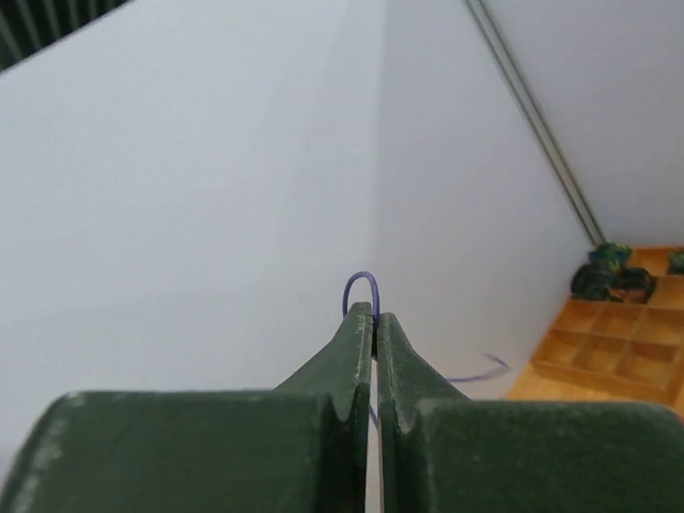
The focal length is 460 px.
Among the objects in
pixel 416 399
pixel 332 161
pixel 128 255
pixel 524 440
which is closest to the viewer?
pixel 524 440

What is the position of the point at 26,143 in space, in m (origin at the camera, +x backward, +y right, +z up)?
(-0.584, -0.380, 0.136)

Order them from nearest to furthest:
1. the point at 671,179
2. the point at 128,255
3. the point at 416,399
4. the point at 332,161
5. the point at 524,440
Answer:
the point at 524,440, the point at 416,399, the point at 128,255, the point at 332,161, the point at 671,179

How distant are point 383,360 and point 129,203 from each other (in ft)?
2.019

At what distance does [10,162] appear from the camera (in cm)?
57.7

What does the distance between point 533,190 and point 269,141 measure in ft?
1.884

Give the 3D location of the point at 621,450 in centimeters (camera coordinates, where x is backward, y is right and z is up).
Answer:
(-3.1, 2.0, -1.4)

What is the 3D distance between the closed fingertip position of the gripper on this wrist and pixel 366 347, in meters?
0.042

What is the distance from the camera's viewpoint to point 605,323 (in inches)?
34.57

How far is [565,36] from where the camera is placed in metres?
0.793

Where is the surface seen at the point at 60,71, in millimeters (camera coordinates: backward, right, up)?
(-599, -349, 230)

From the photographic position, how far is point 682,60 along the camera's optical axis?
0.678 metres

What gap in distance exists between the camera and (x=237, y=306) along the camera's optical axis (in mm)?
699

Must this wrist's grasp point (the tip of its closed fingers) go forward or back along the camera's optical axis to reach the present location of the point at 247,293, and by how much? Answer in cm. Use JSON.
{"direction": "forward", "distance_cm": 55.6}

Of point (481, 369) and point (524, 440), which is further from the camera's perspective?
point (481, 369)

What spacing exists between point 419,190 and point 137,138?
1.506 feet

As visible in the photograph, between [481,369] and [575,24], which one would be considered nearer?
[575,24]

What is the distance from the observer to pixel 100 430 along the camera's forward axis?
0.112 ft

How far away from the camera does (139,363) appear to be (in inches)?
25.28

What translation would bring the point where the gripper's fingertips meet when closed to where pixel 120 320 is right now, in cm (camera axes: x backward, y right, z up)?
(-48.3, -30.3, -6.4)

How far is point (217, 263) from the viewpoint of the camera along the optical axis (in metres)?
0.685

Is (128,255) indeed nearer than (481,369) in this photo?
Yes

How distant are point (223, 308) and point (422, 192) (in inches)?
15.76

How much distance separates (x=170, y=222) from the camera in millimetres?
656

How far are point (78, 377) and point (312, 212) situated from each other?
392mm

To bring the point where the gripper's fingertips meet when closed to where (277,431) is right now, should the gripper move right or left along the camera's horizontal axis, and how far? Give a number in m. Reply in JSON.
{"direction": "left", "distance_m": 0.016}

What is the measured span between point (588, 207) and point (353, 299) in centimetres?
61.0
